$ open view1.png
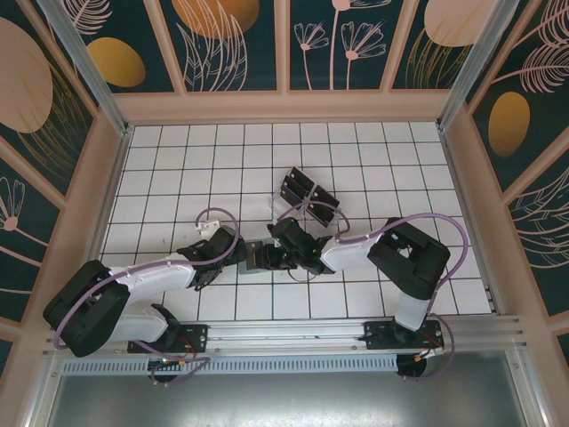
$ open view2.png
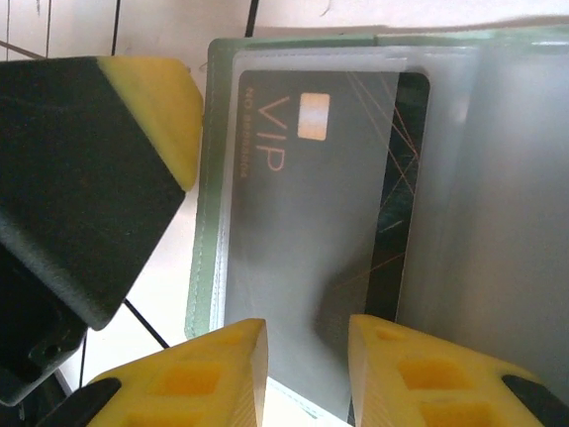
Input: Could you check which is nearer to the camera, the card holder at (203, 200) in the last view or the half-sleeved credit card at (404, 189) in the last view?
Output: The half-sleeved credit card
